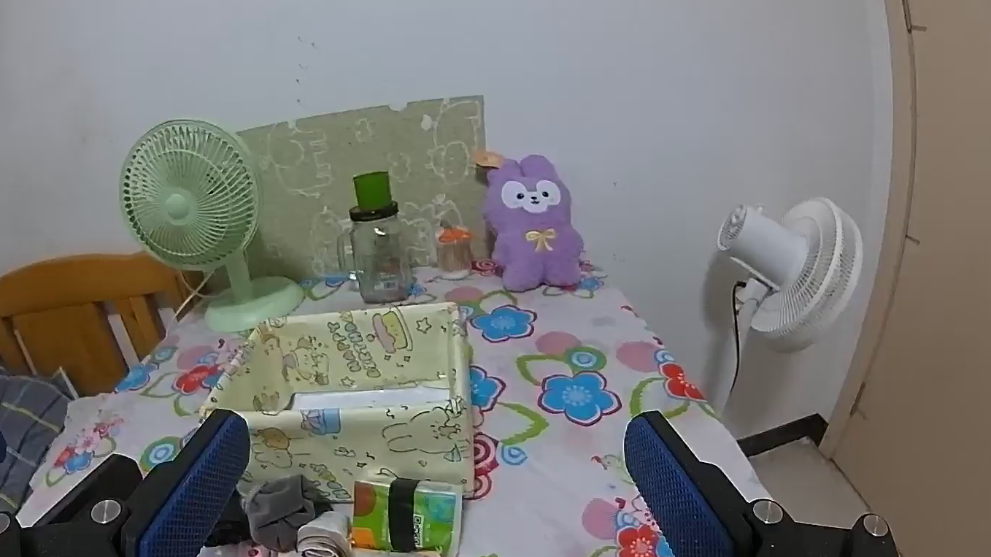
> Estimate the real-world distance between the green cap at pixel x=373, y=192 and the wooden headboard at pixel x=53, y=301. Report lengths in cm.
It comes to 84.9 cm.
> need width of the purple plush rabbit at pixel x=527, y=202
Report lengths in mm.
117 mm wide.
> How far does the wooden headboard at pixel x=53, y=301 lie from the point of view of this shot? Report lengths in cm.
Estimated at 77.4 cm.
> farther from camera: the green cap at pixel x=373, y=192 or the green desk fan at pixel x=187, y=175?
The green cap is farther.
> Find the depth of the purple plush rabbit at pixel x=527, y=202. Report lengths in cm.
Depth: 65.1 cm.
